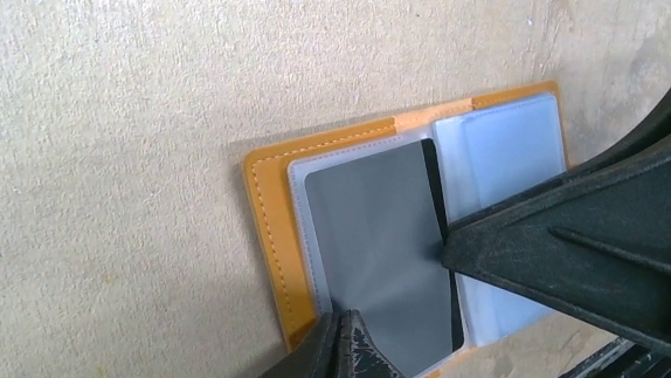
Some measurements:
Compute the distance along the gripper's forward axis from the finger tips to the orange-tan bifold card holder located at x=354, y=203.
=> 1.2 in
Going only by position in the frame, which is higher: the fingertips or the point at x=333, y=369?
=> the fingertips
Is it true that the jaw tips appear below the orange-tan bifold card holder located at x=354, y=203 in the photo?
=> yes
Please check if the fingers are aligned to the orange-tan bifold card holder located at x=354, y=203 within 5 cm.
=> yes
